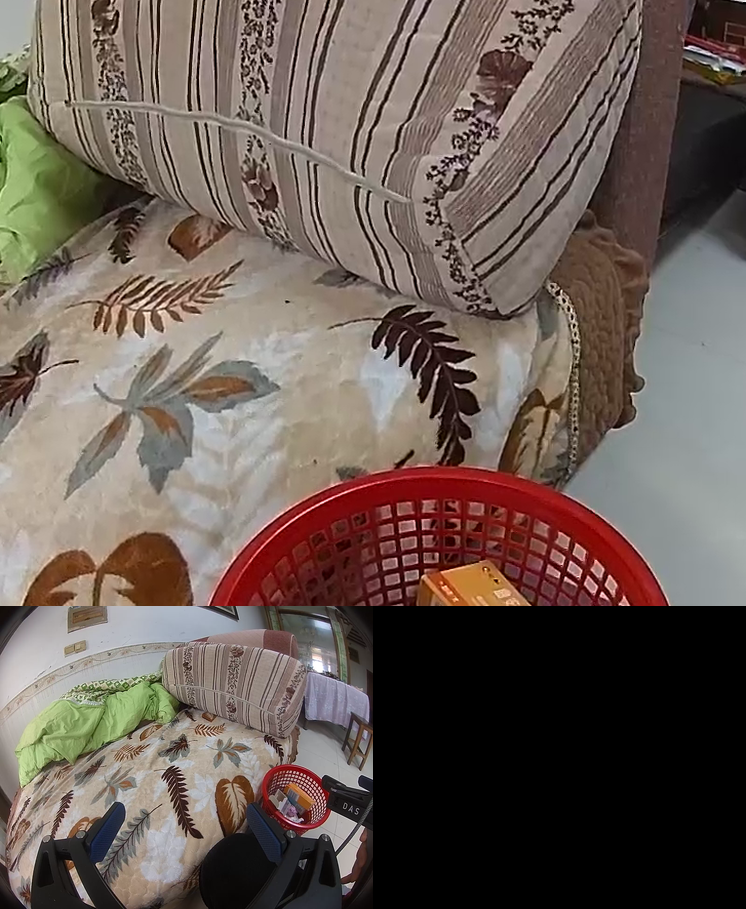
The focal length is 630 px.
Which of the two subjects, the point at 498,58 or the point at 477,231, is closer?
the point at 498,58

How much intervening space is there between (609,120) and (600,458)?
2.184 ft

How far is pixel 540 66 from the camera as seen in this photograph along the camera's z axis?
1.211 feet

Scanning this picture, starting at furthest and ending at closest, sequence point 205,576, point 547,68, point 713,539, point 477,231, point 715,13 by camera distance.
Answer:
1. point 715,13
2. point 713,539
3. point 477,231
4. point 547,68
5. point 205,576

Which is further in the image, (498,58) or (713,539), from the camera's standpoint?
(713,539)

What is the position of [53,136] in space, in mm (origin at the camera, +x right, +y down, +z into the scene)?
(-440, -255, 778)

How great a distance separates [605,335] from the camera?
570mm

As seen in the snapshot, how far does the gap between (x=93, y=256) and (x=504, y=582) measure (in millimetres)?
623

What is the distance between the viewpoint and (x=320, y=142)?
1.610ft

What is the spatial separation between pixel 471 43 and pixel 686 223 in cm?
172.6

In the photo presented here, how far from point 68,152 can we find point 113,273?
0.26m

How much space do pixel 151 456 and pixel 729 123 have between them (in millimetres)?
1876

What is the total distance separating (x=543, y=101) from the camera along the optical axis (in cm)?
37.5

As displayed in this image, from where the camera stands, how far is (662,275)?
1.51 metres

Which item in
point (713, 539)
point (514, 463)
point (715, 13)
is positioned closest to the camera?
point (514, 463)

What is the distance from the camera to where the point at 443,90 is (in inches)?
15.85

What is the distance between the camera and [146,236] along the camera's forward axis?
75.8 cm

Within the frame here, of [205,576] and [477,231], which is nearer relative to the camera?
[205,576]

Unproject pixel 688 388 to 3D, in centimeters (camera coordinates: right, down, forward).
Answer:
(59.1, 14.0, 107.8)

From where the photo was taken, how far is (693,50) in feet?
6.93

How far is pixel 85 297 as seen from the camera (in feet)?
1.99

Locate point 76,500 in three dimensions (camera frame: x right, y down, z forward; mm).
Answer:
(-179, 104, 331)

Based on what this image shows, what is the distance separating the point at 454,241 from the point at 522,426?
0.555ft
